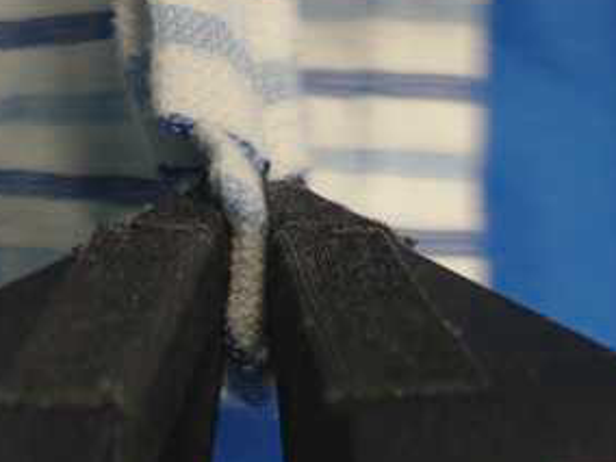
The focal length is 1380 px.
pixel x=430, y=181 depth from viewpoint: 20.3 cm
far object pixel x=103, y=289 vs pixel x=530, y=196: pixel x=530, y=196
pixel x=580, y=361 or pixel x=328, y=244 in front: pixel x=580, y=361
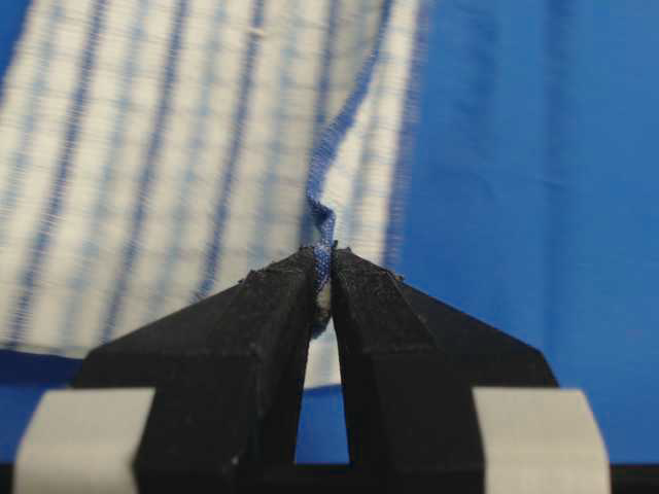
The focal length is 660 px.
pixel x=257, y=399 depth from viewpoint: 8.9 cm
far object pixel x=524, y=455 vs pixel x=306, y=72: pixel x=306, y=72
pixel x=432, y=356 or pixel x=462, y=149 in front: pixel x=432, y=356
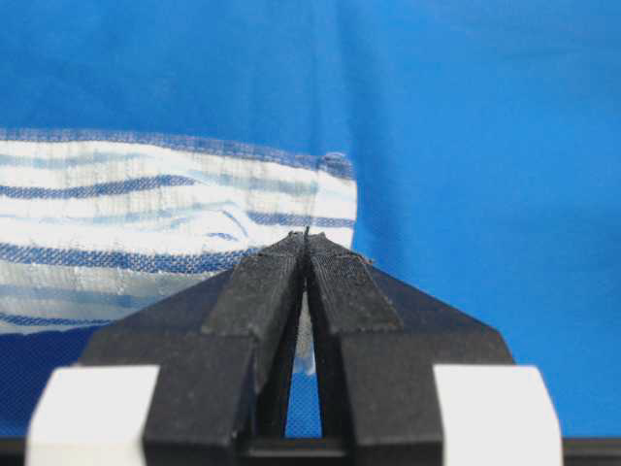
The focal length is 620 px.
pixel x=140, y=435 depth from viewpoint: 7.3 cm
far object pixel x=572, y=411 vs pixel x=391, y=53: pixel x=391, y=53
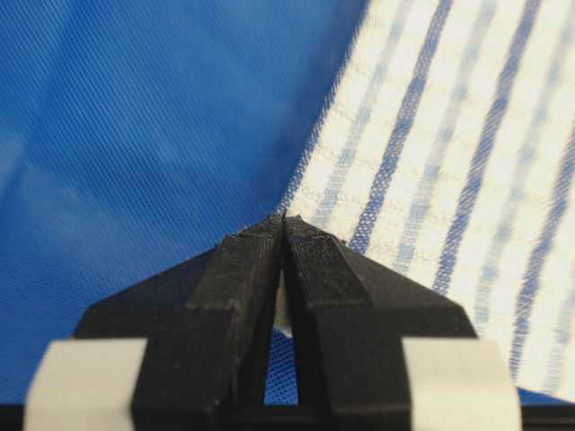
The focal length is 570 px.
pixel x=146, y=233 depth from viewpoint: 16.9 cm
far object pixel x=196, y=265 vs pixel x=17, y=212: pixel x=17, y=212
